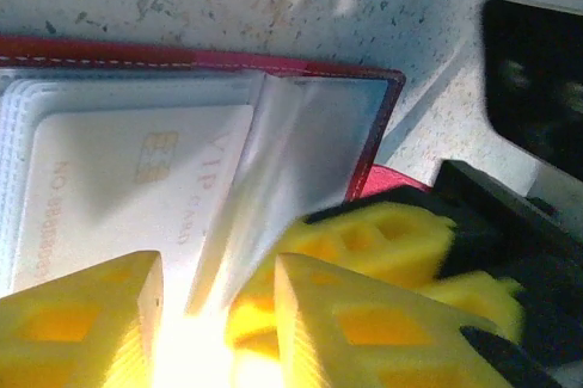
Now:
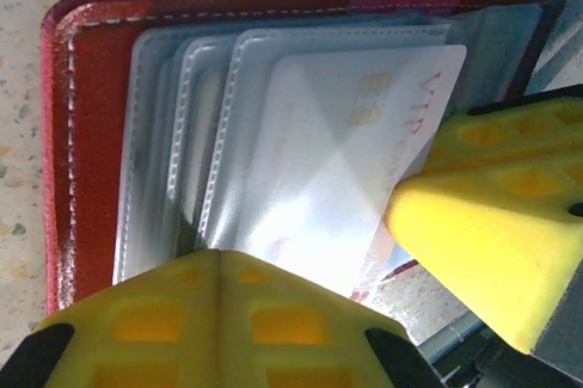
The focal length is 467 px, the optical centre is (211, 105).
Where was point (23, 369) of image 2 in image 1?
on the gripper
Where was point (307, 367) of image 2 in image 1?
on the gripper
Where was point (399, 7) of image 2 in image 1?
[236, 65]
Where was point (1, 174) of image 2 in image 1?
out of view
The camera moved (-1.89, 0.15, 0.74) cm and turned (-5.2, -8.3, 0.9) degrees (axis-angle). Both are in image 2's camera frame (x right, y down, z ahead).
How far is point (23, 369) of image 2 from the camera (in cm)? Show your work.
In image 1: it moves with the camera, so can't triangulate
Depth ~ 5.4 cm
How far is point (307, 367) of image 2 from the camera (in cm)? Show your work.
In image 1: it moves with the camera, so can't triangulate
Depth ~ 5.6 cm
